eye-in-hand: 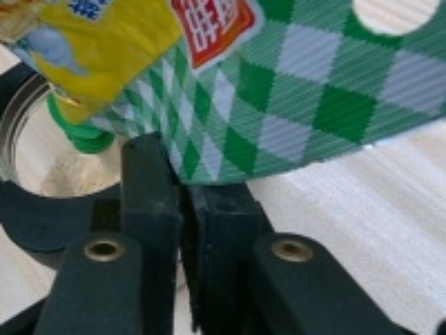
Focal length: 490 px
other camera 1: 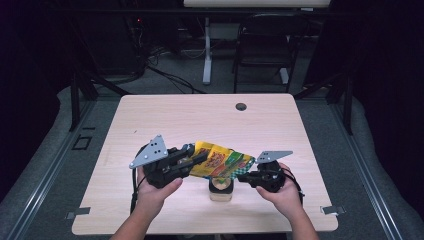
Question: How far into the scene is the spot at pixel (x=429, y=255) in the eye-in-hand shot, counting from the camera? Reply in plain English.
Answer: Its depth is about 7.8 inches.

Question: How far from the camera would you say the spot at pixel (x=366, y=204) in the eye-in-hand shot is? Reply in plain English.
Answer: Looks like 8.2 inches.

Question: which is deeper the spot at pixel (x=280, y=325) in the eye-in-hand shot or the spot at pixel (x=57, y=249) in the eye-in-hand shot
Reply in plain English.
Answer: The spot at pixel (x=57, y=249) in the eye-in-hand shot is farther.

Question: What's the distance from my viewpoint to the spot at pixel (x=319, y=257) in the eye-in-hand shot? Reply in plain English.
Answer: The spot at pixel (x=319, y=257) in the eye-in-hand shot sits about 3.0 inches away.

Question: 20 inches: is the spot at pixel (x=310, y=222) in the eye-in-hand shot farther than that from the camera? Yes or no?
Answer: no

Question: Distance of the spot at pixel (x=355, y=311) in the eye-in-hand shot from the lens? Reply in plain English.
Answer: Close to 2.6 inches.

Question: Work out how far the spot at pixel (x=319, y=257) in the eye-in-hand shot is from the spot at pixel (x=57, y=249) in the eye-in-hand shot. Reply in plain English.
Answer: It's about 2.1 inches.

